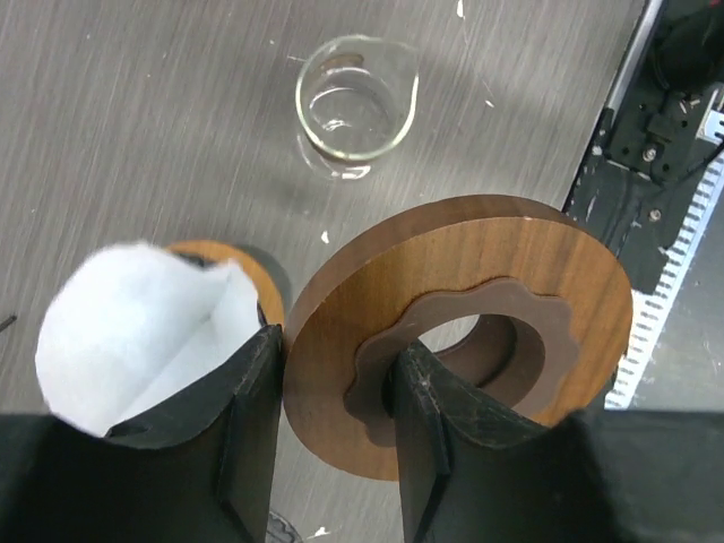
> What's the camera depth reading for the point at [171, 412]? Reply in plain English.
Roughly 3.1 inches.
> Does the point at [594, 114] sit beyond the 32 inches mark from the camera? (Y/N)
N
> Quick check: how far is the point at [334, 401] from the point at [171, 412]? Reply in plain English.
It's about 2.4 inches.
> depth check: the point at [334, 401] beyond the point at [705, 132]? (Y/N)
N
> Tell me the distance from the viewpoint to the point at [718, 37]. Reply in plain English.
Roughly 13.7 inches from the viewpoint.
> What is the distance between the point at [718, 37] and the point at [332, 274], measured point to point? Reply in plain English.
It's about 15.0 inches.
> Where along the depth axis is the point at [403, 362], counting from the camera? Reply in plain English.
About 4.5 inches.
> What is the distance between the point at [594, 114] and the point at [705, 132], measured point to point? Reply in plain English.
Close to 4.1 inches.
